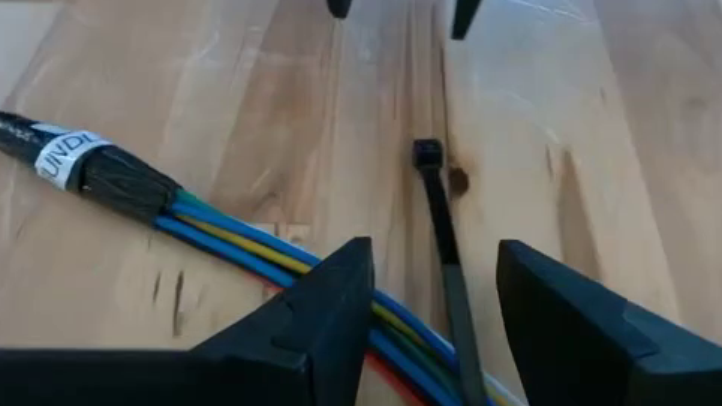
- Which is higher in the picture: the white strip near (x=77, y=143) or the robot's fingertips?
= the white strip near (x=77, y=143)
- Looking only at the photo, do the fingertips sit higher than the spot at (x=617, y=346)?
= yes
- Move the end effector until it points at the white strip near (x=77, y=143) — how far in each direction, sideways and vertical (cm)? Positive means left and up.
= [+8.9, +2.3]
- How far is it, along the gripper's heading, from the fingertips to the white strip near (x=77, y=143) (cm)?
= 1.9
